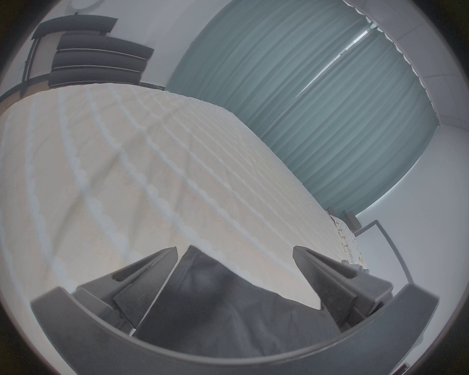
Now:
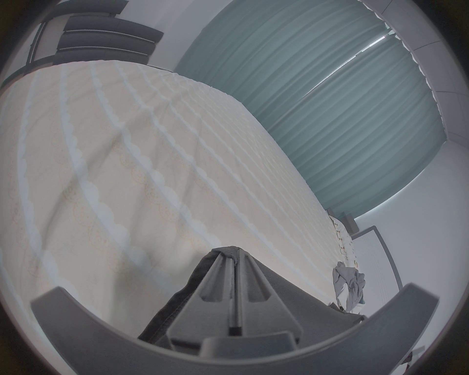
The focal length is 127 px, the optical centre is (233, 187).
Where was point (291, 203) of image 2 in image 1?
[286, 206]
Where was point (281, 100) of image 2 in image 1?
[271, 107]
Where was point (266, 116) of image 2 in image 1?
[258, 123]
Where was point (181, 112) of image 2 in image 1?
[172, 129]
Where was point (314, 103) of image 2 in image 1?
[304, 106]
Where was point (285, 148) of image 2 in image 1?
[279, 152]
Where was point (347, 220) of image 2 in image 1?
[348, 217]
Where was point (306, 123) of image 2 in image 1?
[297, 126]
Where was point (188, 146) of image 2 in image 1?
[180, 161]
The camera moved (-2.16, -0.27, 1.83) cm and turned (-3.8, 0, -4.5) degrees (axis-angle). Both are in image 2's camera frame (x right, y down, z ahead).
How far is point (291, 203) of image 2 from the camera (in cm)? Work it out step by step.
In image 1: (286, 206)
Lens distortion: small
With the camera's turn undone = (286, 206) rotated by (3.8, 0, 4.5) degrees = (284, 202)
Shift in x = 284 - 291 = -7 px, too small to triangulate
Estimated depth ≈ 47.0 cm
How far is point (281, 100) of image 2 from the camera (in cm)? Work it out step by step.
In image 1: (271, 107)
Lens distortion: too large to triangulate
Estimated depth ≈ 114.5 cm
